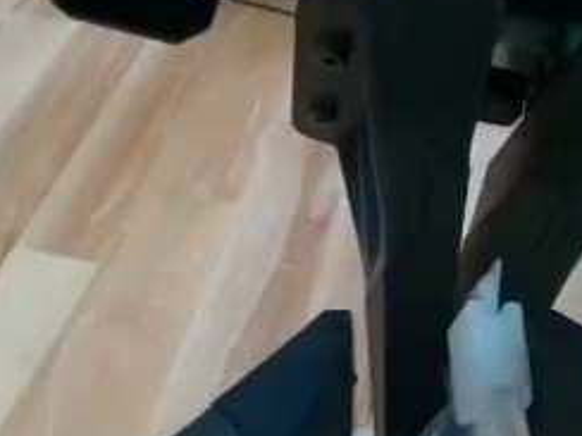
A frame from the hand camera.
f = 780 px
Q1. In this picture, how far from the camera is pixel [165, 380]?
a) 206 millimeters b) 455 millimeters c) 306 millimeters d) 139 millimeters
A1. c

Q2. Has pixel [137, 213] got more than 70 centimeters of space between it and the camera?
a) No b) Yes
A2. a

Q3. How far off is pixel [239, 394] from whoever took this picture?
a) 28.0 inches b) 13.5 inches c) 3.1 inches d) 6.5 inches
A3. c

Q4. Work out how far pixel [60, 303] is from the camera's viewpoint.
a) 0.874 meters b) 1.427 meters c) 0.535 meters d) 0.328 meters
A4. d

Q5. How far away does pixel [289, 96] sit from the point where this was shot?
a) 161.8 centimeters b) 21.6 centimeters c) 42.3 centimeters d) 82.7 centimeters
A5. c

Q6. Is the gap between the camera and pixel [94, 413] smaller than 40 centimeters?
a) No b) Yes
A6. b

